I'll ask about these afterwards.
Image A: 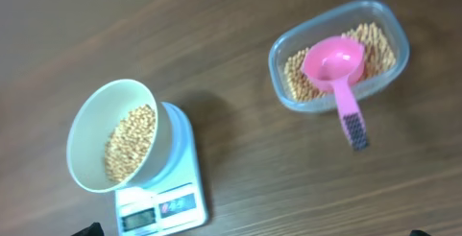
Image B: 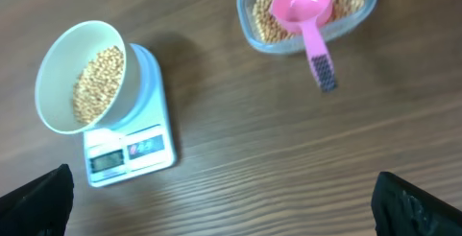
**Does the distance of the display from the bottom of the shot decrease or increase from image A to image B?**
increase

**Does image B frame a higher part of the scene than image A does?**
no

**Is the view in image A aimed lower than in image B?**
no

